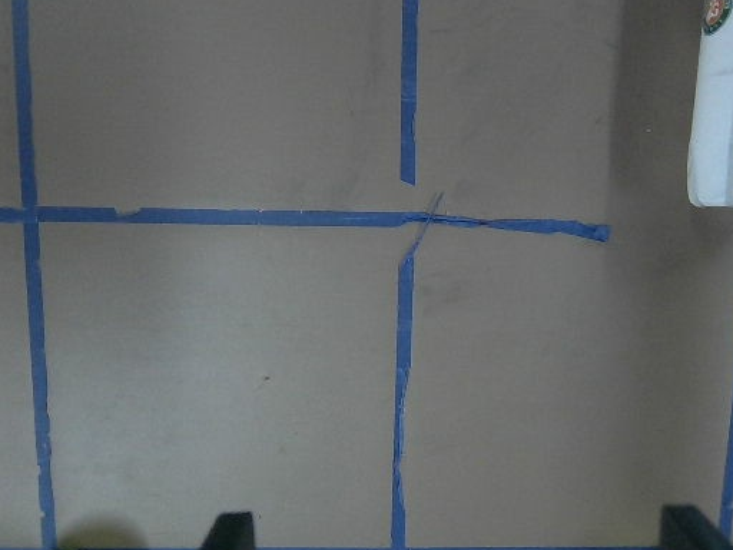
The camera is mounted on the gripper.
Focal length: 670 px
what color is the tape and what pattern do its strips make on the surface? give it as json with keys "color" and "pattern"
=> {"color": "blue", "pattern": "grid"}
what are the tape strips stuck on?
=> the tape strips are on a flat, plain brownish-grey surface.
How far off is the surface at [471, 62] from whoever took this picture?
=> 42.1 centimeters.
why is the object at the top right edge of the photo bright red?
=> it isn't bright red, it's mostly white.
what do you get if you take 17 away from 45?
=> 28
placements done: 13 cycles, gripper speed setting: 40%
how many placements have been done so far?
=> 13 cycles
